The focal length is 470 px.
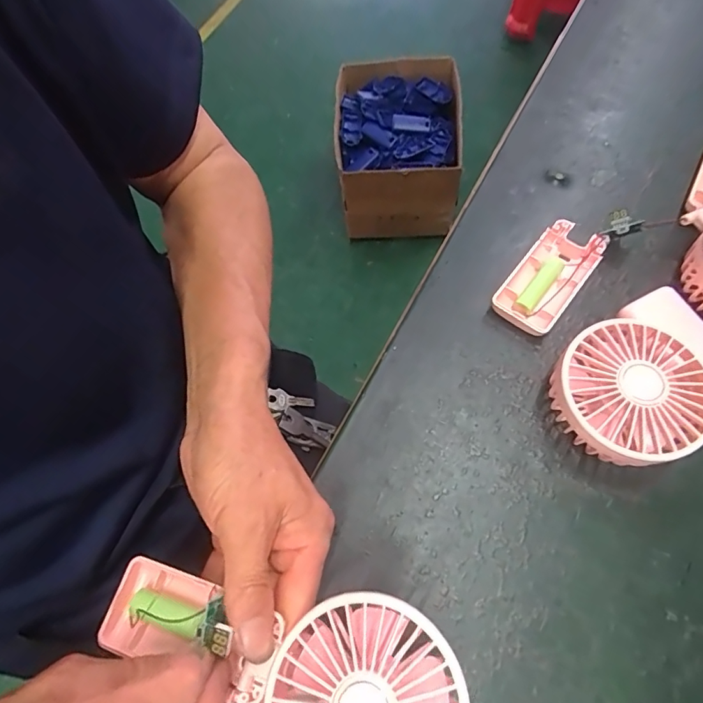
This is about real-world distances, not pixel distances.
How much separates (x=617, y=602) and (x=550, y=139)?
36.7 centimetres

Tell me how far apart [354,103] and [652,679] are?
1.16m

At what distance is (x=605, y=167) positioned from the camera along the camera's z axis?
39.5 centimetres

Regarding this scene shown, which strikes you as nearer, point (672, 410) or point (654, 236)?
point (672, 410)

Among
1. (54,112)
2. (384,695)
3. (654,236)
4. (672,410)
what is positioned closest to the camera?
(384,695)

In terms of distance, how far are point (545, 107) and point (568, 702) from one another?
458 millimetres

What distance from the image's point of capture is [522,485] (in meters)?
0.30

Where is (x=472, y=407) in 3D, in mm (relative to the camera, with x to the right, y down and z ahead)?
(83, 39, 321)

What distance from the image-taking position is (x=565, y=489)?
29.6 centimetres

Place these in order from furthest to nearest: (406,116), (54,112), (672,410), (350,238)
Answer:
(350,238) > (406,116) > (672,410) > (54,112)

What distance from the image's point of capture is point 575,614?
270 millimetres

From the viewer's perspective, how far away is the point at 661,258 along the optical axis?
14.09 inches

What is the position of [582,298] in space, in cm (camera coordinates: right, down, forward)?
(17.1, -3.9, 34.5)

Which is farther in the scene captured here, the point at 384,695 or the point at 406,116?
the point at 406,116

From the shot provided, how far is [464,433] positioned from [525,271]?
13.2 centimetres

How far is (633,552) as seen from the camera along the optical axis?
280 mm

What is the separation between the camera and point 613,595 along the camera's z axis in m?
0.27

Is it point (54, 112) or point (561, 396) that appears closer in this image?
point (54, 112)

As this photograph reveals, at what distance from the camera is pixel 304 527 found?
9.51 inches

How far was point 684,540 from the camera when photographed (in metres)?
0.28

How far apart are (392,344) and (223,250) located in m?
0.14

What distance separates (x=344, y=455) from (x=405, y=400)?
0.06m

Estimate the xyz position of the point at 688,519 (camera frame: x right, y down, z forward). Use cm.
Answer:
(20.7, 10.3, 28.6)
